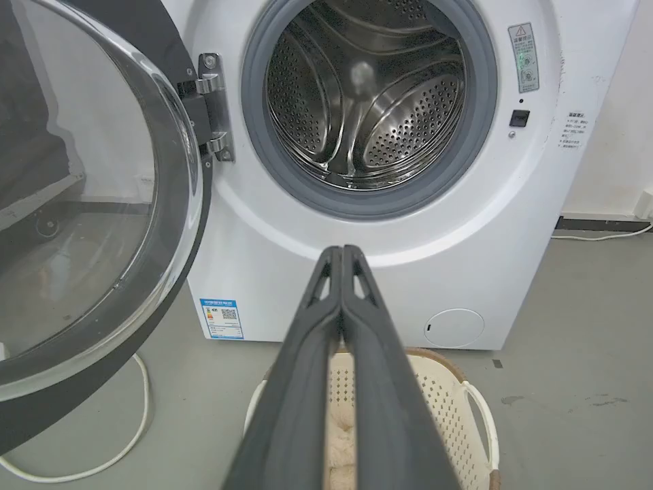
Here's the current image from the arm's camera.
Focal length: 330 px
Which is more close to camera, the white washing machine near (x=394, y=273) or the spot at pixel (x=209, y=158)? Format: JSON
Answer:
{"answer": "spot at pixel (x=209, y=158)"}
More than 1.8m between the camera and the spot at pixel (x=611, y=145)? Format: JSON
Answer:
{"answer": false}
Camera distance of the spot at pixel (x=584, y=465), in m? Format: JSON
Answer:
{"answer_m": 0.501}
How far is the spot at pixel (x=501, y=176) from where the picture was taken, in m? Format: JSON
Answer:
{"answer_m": 0.467}
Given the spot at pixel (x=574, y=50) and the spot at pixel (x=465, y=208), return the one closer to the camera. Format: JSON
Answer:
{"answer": "spot at pixel (x=574, y=50)"}
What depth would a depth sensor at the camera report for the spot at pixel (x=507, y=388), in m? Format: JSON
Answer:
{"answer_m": 0.621}
